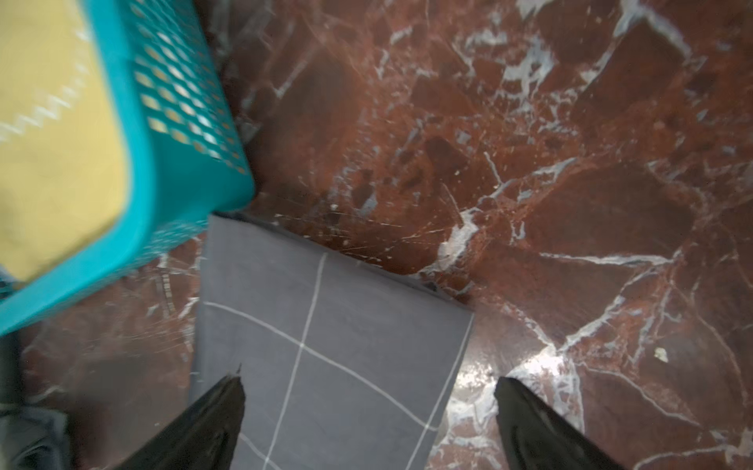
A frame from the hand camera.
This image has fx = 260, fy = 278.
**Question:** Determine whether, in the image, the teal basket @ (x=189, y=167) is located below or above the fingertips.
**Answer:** above

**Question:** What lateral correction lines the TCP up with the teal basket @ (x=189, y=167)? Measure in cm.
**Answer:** 9.2 centimeters to the left

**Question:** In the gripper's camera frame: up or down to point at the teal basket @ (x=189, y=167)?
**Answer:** up

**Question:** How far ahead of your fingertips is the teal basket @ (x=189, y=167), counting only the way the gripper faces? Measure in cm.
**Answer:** 7.1 centimeters

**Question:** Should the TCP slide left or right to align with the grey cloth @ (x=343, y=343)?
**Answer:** left

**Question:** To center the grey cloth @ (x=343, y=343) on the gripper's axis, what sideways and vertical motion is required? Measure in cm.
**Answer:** 1.8 centimeters to the left; 4.6 centimeters down

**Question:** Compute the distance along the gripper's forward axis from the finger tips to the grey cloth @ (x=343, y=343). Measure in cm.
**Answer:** 6.1 centimeters

